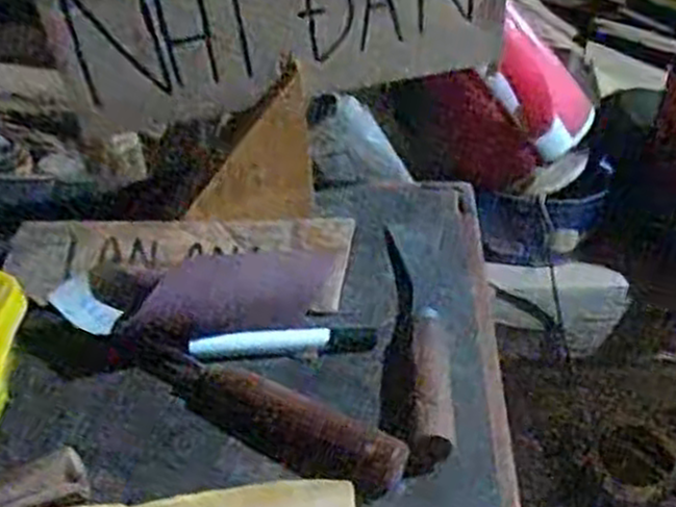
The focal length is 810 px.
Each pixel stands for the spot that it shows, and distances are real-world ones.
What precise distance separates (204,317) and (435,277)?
0.188 meters

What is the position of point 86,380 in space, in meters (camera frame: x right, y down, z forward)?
(-0.172, 0.089, 0.577)

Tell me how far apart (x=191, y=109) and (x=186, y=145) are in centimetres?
3.3

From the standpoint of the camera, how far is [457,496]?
502 mm

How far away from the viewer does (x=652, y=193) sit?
2.891 feet

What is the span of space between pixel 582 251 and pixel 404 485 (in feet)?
1.614

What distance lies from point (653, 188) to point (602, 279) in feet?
0.378

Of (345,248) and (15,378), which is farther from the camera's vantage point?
(345,248)

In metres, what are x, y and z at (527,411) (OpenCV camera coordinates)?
(0.221, 0.184, 0.916)

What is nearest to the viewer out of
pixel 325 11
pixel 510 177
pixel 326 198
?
pixel 325 11

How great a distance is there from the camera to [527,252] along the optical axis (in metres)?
0.899

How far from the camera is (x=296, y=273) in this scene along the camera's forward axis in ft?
2.113

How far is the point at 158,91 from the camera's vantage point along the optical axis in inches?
25.55

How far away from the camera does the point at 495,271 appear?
0.904 metres

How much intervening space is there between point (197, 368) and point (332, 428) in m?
0.109

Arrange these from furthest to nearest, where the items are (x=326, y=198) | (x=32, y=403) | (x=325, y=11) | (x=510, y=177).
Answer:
(x=510, y=177), (x=326, y=198), (x=325, y=11), (x=32, y=403)

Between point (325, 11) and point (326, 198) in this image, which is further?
point (326, 198)

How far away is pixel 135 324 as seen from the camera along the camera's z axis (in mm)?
603

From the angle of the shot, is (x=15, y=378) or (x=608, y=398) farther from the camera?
(x=608, y=398)

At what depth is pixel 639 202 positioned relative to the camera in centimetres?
88.7

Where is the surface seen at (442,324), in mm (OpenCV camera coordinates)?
(80, 54, 608)

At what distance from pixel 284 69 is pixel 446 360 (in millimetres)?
263

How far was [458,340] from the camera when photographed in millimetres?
601
